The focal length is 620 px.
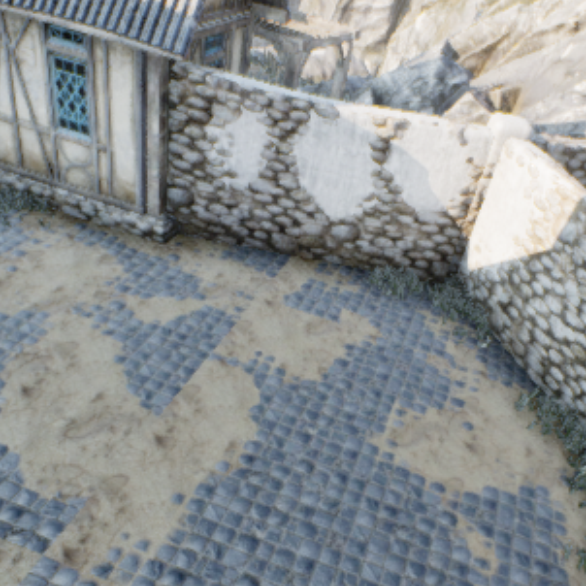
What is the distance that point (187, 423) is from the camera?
331 inches

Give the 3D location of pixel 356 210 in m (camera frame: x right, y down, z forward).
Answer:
(1.25, -1.48, 12.55)

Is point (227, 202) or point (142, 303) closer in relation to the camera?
point (142, 303)

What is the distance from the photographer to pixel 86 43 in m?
11.6

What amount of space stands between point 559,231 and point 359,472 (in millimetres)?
5254

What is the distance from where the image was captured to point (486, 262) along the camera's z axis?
12.0 meters

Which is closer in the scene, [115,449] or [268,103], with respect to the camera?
[115,449]

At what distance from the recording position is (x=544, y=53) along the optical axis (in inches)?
734

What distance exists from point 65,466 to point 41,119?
7478 millimetres

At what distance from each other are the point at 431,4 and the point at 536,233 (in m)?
26.0

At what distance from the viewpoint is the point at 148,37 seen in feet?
35.1

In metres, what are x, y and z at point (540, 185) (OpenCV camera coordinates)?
(4.14, -1.69, 10.73)

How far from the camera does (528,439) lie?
9.23 metres

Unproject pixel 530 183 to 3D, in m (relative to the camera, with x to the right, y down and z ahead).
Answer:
(4.05, -1.76, 10.96)

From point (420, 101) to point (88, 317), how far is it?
14.4m

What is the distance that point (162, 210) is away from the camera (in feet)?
41.9

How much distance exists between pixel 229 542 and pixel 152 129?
781 cm

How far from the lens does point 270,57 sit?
25728mm

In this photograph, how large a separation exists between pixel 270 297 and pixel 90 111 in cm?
458

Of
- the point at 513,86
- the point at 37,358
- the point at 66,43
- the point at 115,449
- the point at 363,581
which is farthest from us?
the point at 513,86

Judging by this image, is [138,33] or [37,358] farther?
[138,33]

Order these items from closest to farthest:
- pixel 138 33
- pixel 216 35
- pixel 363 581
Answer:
pixel 363 581
pixel 138 33
pixel 216 35

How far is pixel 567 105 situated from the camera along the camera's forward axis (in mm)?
15180
